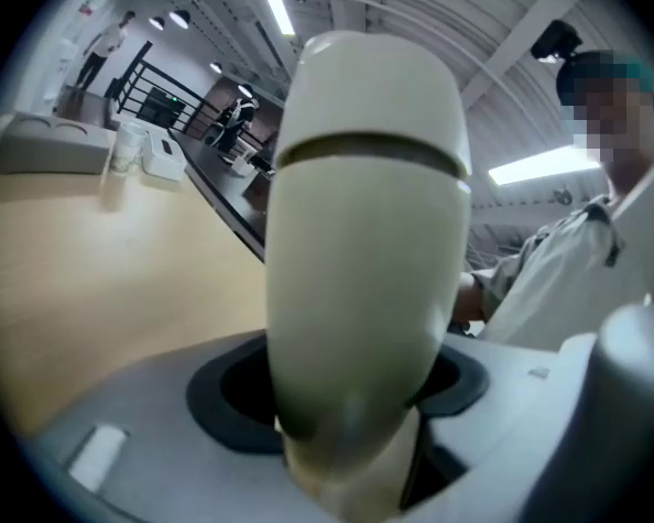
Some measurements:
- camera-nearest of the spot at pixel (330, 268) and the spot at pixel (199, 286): The spot at pixel (330, 268)
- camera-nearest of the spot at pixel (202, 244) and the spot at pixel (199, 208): The spot at pixel (202, 244)
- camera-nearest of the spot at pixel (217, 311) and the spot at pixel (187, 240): The spot at pixel (217, 311)
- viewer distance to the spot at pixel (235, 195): 65.1 cm
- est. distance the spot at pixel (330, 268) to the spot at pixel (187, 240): 39.8 cm
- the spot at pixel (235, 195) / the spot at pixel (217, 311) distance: 58.6 cm
